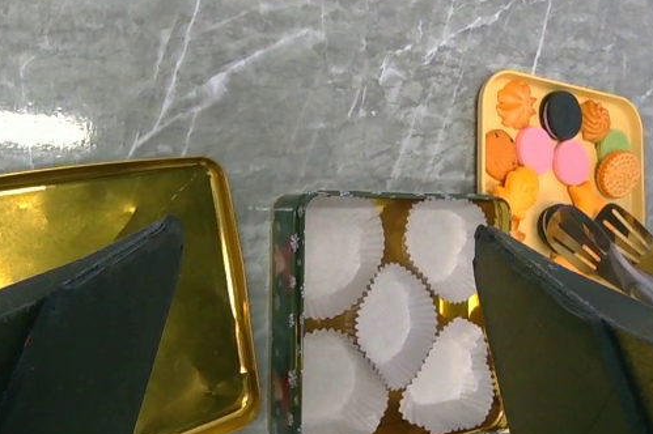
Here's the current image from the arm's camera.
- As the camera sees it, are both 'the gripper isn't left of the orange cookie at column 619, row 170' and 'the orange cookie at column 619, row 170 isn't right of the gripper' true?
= no
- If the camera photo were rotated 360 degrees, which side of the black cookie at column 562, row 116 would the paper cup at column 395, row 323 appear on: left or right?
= left
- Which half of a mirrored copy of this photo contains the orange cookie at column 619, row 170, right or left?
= left
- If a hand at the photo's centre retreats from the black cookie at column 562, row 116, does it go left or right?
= left
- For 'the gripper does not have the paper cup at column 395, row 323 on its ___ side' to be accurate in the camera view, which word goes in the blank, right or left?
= left
